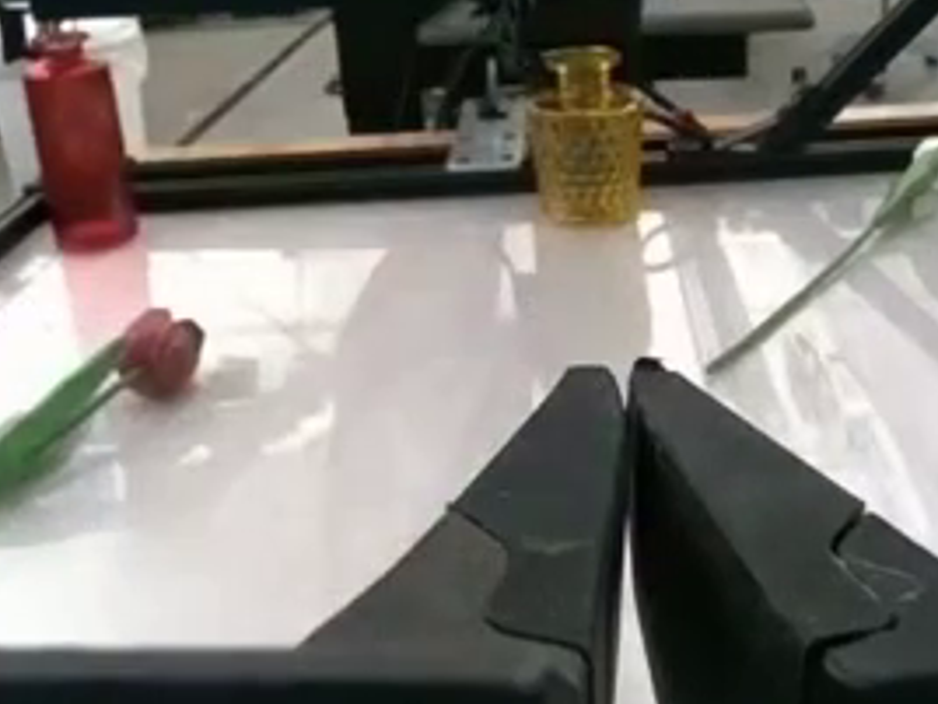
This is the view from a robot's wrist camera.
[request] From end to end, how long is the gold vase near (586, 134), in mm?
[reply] 95
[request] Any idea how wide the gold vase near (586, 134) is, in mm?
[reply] 59
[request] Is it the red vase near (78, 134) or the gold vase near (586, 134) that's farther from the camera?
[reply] red vase
